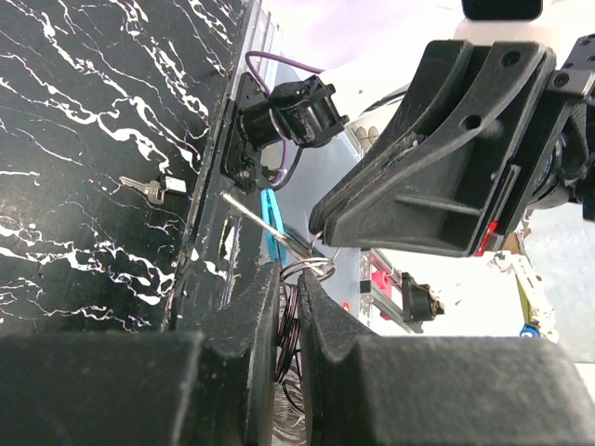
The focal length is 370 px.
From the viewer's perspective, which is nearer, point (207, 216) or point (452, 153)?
point (452, 153)

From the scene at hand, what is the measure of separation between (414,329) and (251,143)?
2.705 ft

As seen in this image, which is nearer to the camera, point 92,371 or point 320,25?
point 92,371

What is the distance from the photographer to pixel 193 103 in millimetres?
466

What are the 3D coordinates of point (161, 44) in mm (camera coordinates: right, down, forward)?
(-156, -219, 435)

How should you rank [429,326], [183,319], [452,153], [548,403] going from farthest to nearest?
[429,326] > [183,319] > [452,153] > [548,403]

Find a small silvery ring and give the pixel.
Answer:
(309, 264)

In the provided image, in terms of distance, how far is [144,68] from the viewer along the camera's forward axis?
16.01 inches

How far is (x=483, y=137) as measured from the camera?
0.558ft

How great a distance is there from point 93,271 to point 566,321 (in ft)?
8.870

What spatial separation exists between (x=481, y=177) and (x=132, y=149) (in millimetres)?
328

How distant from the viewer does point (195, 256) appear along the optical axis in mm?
425

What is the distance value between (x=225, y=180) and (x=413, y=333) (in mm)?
848

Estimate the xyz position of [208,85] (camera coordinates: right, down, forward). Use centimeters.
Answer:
(-11.3, -19.2, 50.0)

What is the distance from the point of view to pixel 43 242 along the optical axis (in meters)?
0.285

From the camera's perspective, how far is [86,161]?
1.077 ft

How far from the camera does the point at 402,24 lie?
2.258 feet

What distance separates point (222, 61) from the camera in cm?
53.7
